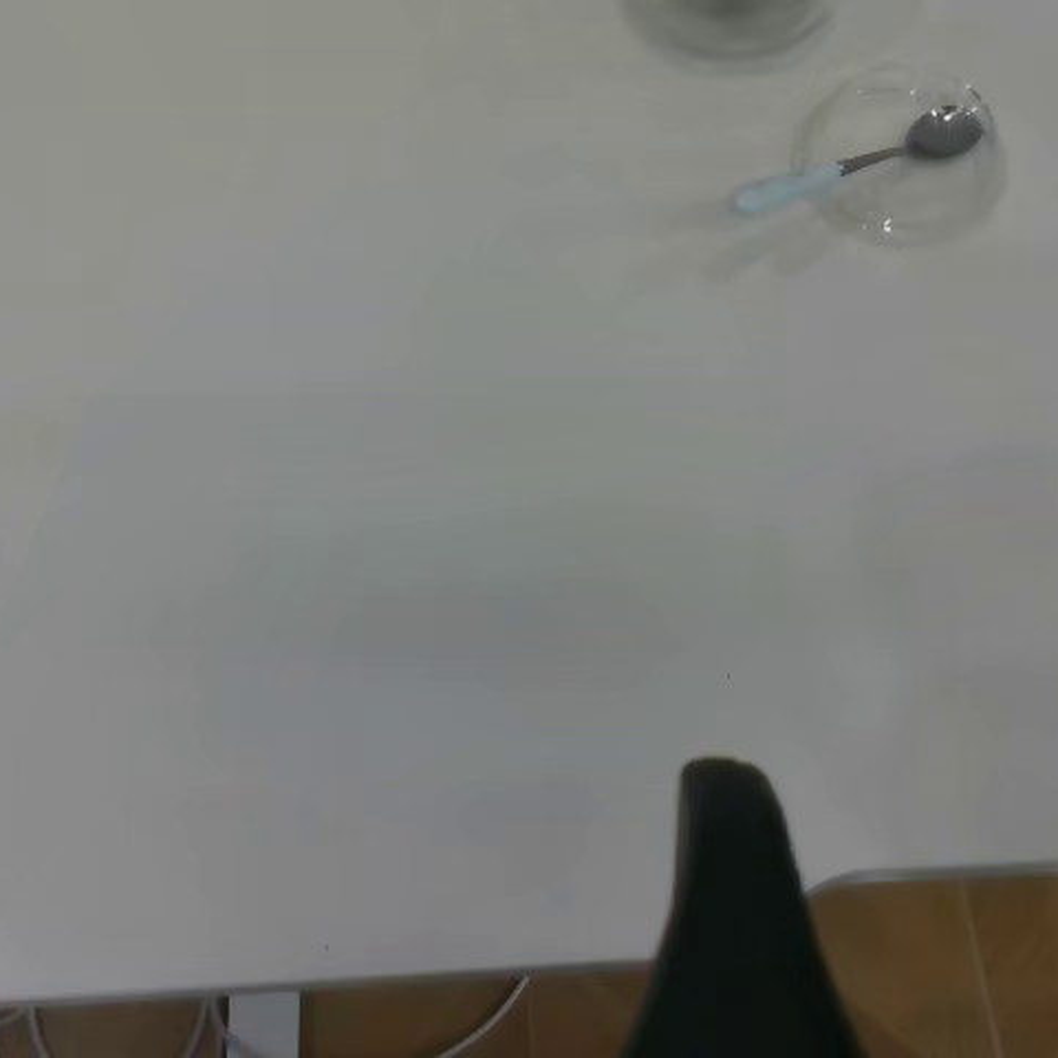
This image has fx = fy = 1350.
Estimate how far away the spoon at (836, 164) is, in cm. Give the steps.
Actual span ≈ 11.3 cm
Edge pixels: (732, 195), (980, 123)
Span in pixels = √((980 - 732)² + (195 - 123)²) = 258 px
Distance from the camera = focal length · actual span / span in pixels = 1350 · 11.3 / 258 = 59.1 cm
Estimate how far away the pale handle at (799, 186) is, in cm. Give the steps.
Actual span ≈ 5.0 cm
Edge pixels: (731, 203), (842, 176)
Span in pixels = √((842 - 731)² + (203 - 176)²) = 114 px
Distance from the camera = focal length · actual span / span in pixels = 1350 · 5.0 / 114 = 59.2 cm
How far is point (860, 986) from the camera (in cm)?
120.5
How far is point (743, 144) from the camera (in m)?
0.594
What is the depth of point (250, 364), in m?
0.548
